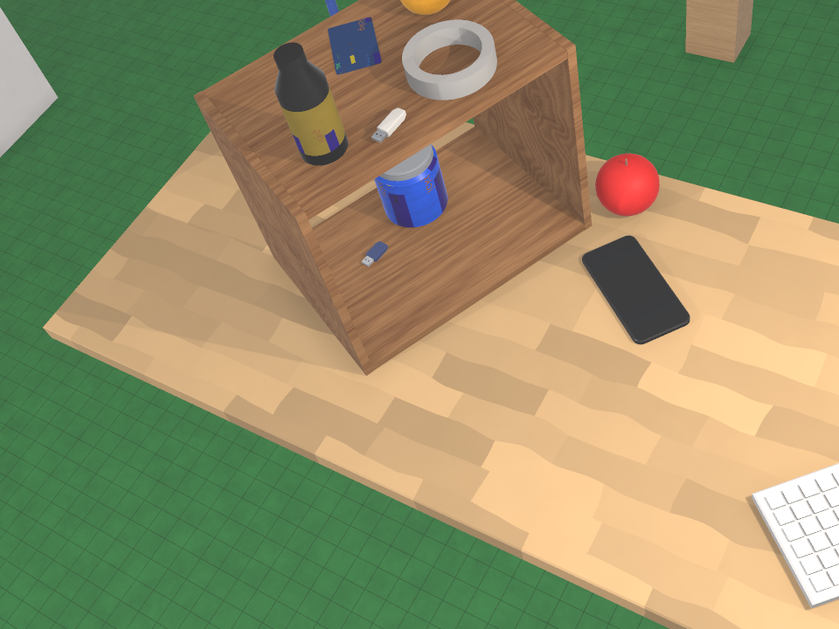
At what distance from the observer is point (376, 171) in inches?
42.28

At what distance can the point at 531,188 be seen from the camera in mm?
1410

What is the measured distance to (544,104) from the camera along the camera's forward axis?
1.248m

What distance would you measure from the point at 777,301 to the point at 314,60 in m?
0.626

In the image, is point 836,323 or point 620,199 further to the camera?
point 620,199

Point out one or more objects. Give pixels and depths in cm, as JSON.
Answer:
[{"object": "jar", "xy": [413, 190], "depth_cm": 134.4}, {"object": "bottle", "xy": [308, 107], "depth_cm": 102.4}]

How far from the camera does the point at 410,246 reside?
1.392 metres

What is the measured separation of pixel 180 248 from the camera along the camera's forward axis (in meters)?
1.491

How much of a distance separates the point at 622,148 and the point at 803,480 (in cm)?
164.8

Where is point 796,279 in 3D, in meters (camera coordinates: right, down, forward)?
(0.463, -0.043, 1.257)

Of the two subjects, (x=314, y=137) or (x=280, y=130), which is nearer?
(x=314, y=137)

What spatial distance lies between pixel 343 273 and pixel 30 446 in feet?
4.567

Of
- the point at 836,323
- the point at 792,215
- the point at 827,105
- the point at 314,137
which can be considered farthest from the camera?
the point at 827,105

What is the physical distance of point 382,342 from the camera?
130.9 centimetres

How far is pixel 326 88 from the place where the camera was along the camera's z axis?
103.0 cm

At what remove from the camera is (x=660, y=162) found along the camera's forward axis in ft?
8.442

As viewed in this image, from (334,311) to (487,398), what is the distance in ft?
0.704

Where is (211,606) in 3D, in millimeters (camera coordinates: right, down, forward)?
(-431, 605, 2118)
